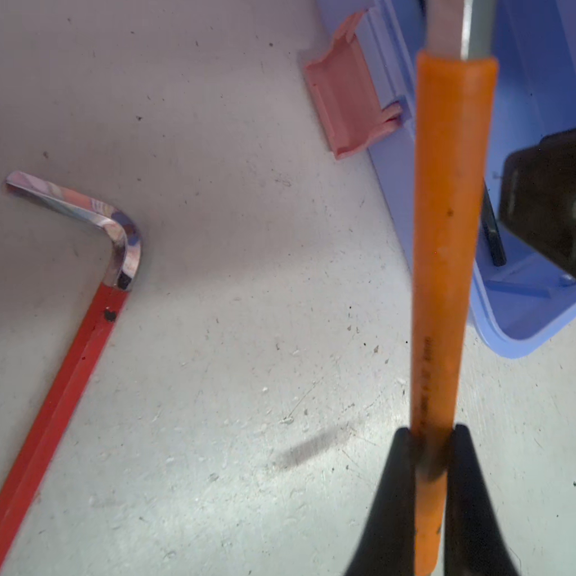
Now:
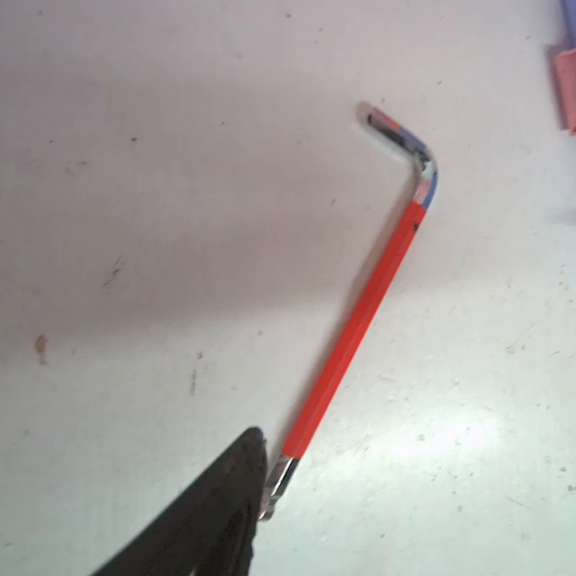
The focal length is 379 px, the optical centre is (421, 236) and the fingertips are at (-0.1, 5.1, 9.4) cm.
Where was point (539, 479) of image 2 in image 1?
[344, 547]
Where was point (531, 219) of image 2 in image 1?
[301, 264]
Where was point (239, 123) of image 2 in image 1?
out of view
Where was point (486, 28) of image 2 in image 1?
[205, 38]
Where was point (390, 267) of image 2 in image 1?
[74, 376]
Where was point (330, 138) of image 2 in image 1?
out of view
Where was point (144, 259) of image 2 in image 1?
out of view
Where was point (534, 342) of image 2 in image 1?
[320, 402]
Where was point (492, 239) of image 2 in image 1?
[246, 299]
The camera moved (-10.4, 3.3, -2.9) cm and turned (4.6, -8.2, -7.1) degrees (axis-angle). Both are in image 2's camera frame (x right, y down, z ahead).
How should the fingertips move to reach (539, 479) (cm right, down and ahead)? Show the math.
Same point in image 1: (344, 547)
Lens distortion: small
With the camera's turn undone = (344, 547) rotated by (-4.6, 8.2, 7.1) degrees = (355, 583)
Disparity in x = 355 - 539 = -184 px
Pixels from centre = 355 - 421 = -66 px
Depth = (focal length × move right - pixels from centre × move ahead) / disparity = (379 × (-10.4) - (-66) × (-2.9)) / (-184) = (-3941.6 - 191.4) / (-184) = -4133 / (-184) = 22.5 cm
Right of the camera ≈ 7.0 cm
Down from the camera ≈ 13.5 cm
Offset = (right, down, depth) - fingertips = (7.0, 13.5, 22.5) - (-0.1, 5.1, 9.4) = (7.1, 8.4, 13.1) cm
Between the fingers? no
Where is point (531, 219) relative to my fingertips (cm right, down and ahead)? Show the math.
Same point in image 1: (301, 264)
Lens distortion: small
With the camera's turn undone = (301, 264) rotated by (-4.6, 8.2, 7.1) degrees = (353, 282)
Disparity in x = 353 - 531 = -178 px
Pixels from centre = 353 - 421 = -68 px
Depth = (focal length × move right - pixels from centre × move ahead) / disparity = (379 × (-10.4) - (-68) × (-2.9)) / (-178) = (-3941.6 - 197.2) / (-178) = -4138.8 / (-178) = 23.3 cm
Right of the camera = (x - centre x) × depth / focal length = (531 - 421) × 23.3 / 379 = 6.8 cm
Down from the camera = (y - centre y) × depth / focal length = (219 - 236) × 23.3 / 379 = -1.0 cm
Offset = (right, down, depth) - fingertips = (6.8, -1.0, 23.3) - (-0.1, 5.1, 9.4) = (6.9, -6.1, 13.9) cm
Between the fingers? no
